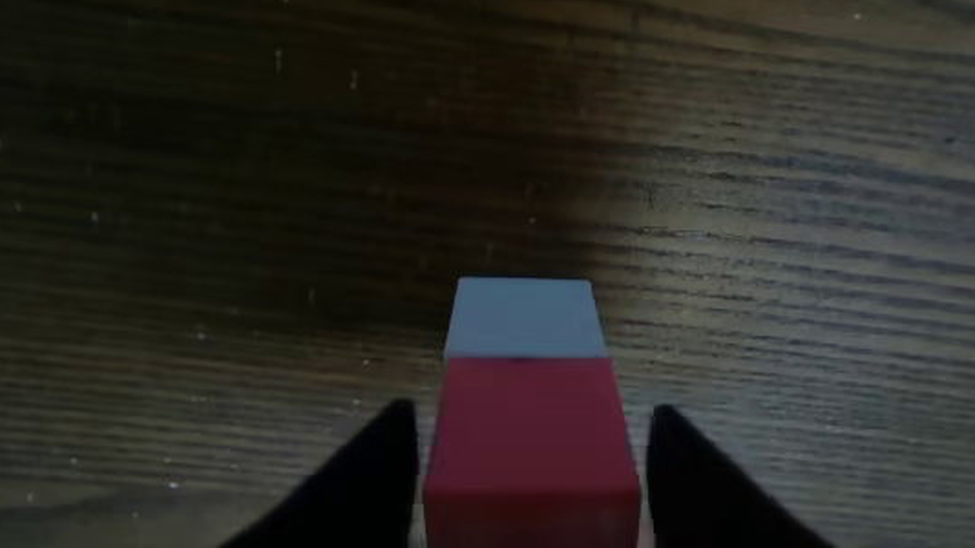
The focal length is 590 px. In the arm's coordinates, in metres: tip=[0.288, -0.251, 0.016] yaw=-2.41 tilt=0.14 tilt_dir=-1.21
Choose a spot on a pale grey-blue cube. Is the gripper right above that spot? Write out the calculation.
Pale grey-blue cube: pixel (523, 318)
Spot straight below the gripper: (522, 350)
Error right in the picture ≈ -0.001 m
Error up in the picture ≈ 0.017 m
Picture right, in the arm's axes = (cos(yaw), sin(yaw)) = (cos(-2.41), sin(-2.41)) = (-0.744, -0.668)
Picture up, in the arm's axes = (-sin(yaw), cos(yaw)) = (0.668, -0.744)
Move = error right * picture right + error up * picture up = -0.001 * (-0.744, -0.668) + 0.017 * (0.668, -0.744) = (0.012, -0.012) m
Goal = tip + move = (0.288, -0.251) + (0.012, -0.012) = (0.300, -0.263) m
Length of the move = sqrt(0.012^2 + (-0.012)^2) = 0.017 m
Lined up (within 0.02 m)? 0.017 < 0.02, so yes
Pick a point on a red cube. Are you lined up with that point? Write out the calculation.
Red cube: pixel (530, 486)
Spot straight below the gripper: (522, 350)
Error right in the picture ≈ -0.001 m
Error up in the picture ≈ 0.016 m, ignoring height (the point only appears below the landing spot because of the viewpoint)
Picture right, in the arm's axes = (cos(yaw), sin(yaw)) = (cos(-2.41), sin(-2.41)) = (-0.744, -0.668)
Picture up, in the arm's axes = (-sin(yaw), cos(yaw)) = (0.668, -0.744)
Move = error right * picture right + error up * picture up = -0.001 * (-0.744, -0.668) + 0.016 * (0.668, -0.744) = (0.011, -0.011) m
Goal = tip + move = (0.288, -0.251) + (0.011, -0.011) = (0.299, -0.262) m
Length of the move = sqrt(0.011^2 + (-0.011)^2) = 0.016 m
Lined up (within 0.02 m)? 0.016 < 0.02, so yes
